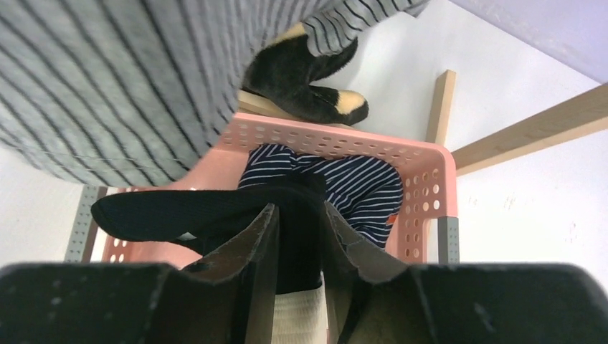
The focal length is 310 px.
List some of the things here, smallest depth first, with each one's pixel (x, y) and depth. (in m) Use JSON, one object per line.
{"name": "wooden beam", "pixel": [584, 114], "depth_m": 0.185}
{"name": "black plush toy", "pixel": [282, 73], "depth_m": 0.230}
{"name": "wooden beam", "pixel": [249, 102], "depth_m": 0.294}
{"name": "pink plastic basket", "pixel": [426, 170], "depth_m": 0.300}
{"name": "striped navy cloth", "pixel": [367, 191], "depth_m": 0.308}
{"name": "wooden beam", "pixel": [436, 131], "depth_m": 0.358}

